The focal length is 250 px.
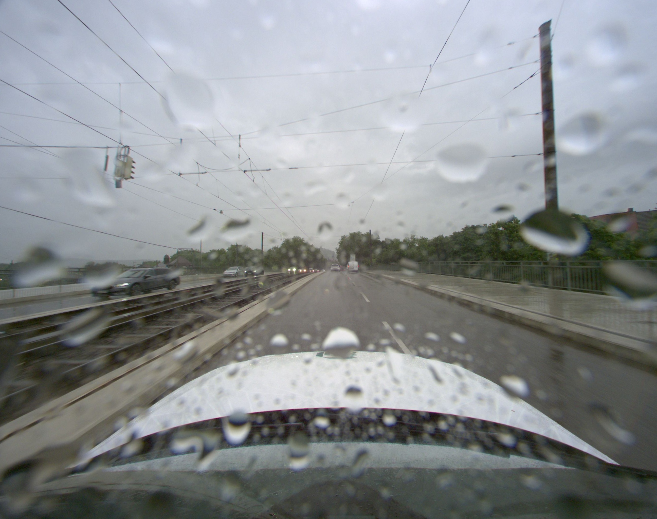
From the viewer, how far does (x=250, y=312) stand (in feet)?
22.2

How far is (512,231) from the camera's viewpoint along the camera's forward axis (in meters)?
50.3

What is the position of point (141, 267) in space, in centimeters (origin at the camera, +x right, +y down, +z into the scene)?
(-2007, 102, 2579)

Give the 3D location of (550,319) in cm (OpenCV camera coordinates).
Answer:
(482, 135, 544)

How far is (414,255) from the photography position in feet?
242

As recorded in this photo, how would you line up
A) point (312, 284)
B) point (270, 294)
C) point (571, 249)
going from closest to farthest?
point (270, 294)
point (312, 284)
point (571, 249)

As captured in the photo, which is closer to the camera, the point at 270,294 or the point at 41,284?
the point at 270,294

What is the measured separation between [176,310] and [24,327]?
3236mm

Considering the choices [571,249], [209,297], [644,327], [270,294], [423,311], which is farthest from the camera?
[571,249]

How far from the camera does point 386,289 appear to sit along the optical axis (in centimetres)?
1341

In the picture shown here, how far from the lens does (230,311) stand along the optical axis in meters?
7.66

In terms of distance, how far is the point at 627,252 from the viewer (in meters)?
29.8

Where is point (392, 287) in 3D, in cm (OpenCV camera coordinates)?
(350, 170, 1452)

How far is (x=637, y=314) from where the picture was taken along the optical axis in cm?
569

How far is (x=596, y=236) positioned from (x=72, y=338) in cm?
4432

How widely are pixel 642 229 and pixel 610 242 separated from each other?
13334 millimetres

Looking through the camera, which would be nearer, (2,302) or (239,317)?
(239,317)

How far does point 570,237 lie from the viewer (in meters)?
32.3

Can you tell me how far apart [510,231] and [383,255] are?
37.0 meters

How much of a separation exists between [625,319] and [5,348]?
12004 millimetres

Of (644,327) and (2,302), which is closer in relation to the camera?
(644,327)

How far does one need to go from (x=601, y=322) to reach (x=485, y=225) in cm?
8055

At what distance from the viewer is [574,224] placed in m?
29.7
